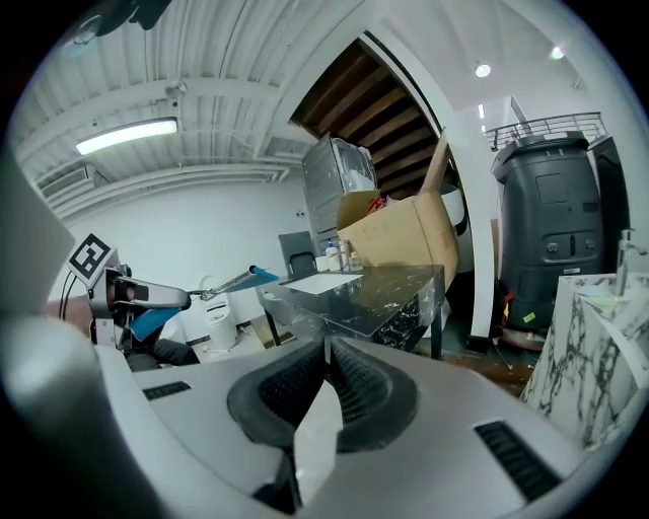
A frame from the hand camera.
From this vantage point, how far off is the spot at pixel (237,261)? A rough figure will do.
It's 8 feet away.
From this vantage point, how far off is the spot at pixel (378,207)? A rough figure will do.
It's 3 feet away.
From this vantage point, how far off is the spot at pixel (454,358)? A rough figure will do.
It's 2 feet away.
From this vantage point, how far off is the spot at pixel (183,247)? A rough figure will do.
It's 6 feet away.
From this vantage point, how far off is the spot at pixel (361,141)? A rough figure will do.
It's 6 feet away.
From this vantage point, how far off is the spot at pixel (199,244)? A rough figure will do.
It's 7 feet away.
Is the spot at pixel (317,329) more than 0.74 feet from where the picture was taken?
Yes
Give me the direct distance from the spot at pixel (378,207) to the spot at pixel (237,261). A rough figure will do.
Close to 8 feet.
